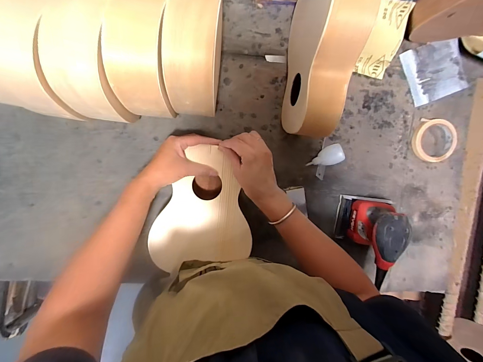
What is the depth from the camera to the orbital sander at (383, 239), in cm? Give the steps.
Edges: (378, 199), (378, 290)
Real size across the view ≈ 20.3 cm
Apparent size = 290 − 199 = 91 px
Focal length ≈ 250 px
Depth = focal length × real size / apparent size = 250 × 20.3 / 91 = 55.8 cm
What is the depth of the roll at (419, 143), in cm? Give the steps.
Edges: (411, 140), (457, 140)
Real size across the view ≈ 11.1 cm
Apparent size = 457 − 411 = 46 px
Depth = focal length × real size / apparent size = 250 × 11.1 / 46 = 60.3 cm
